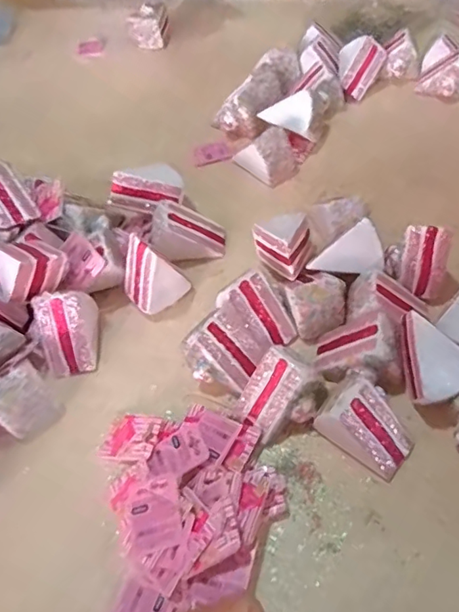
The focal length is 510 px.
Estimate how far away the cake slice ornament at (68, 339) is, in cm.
57.0
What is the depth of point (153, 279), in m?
0.575
